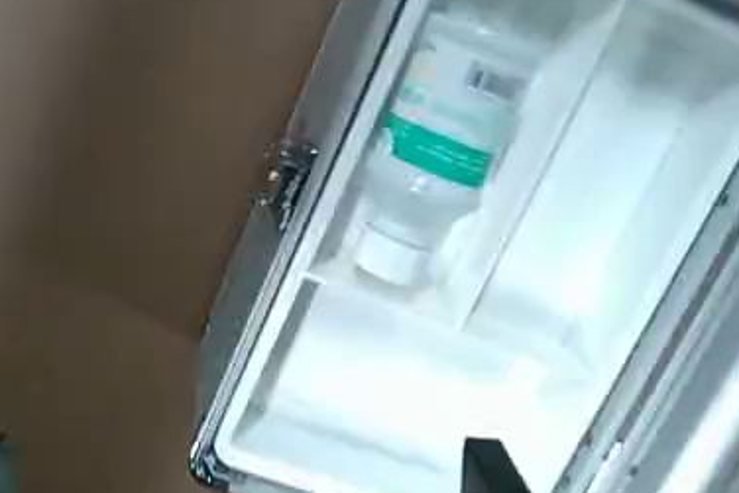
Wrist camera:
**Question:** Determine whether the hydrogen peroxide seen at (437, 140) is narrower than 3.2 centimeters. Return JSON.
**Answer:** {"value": false}

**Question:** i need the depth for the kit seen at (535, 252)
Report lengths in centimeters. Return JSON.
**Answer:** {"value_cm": 33}

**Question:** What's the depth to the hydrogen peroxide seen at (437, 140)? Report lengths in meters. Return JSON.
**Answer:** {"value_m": 0.27}

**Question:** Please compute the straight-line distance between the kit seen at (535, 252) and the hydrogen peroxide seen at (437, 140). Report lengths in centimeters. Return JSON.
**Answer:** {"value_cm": 9}

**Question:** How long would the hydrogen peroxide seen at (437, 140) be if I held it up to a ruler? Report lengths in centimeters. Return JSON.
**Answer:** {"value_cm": 10}

